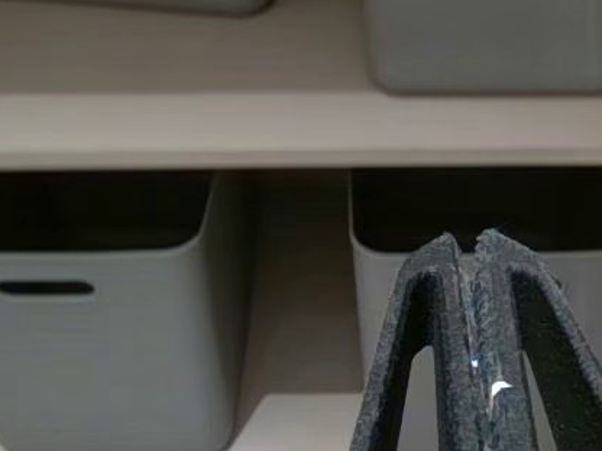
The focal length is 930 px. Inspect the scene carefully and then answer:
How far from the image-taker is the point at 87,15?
79.9 centimetres

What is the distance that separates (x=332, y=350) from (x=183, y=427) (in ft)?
0.680

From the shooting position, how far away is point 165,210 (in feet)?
3.301

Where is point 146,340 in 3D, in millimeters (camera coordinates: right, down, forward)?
(-132, 100, 820)

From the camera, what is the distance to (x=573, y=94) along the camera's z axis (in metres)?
0.680

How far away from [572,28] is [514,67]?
0.159 feet

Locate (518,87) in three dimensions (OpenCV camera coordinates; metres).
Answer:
(0.158, -0.100, 0.677)

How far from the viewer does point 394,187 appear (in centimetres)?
92.7

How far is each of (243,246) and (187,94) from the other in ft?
0.906

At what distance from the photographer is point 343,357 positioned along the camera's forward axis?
3.389ft

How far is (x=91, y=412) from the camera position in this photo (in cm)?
89.7

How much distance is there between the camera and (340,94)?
70.4 cm

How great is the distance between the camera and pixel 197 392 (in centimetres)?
87.3

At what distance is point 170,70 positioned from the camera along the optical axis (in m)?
0.736

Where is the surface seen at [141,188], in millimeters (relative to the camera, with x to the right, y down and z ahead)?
(-164, -37, 997)

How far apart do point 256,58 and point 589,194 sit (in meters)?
0.366

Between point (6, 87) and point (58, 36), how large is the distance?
0.073 metres
